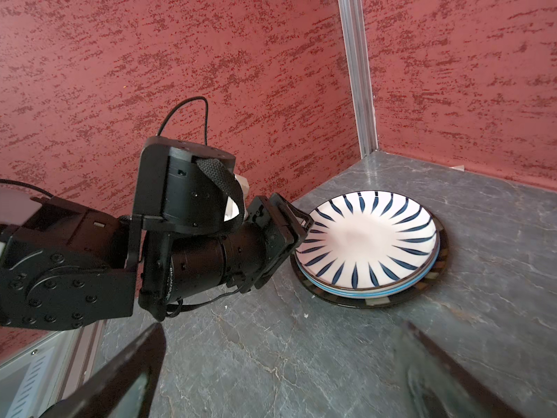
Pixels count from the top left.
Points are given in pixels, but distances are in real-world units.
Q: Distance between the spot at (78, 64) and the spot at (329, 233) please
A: Close to 19 inches.
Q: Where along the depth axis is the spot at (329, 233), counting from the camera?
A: Close to 16 inches.
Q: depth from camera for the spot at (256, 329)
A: About 13 inches from the camera.
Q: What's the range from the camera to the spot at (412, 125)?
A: Depth: 21 inches.
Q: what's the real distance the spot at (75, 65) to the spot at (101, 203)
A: Best guess: 9 inches.
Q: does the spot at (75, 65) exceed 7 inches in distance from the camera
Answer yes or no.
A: Yes
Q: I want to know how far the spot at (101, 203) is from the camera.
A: Around 17 inches.
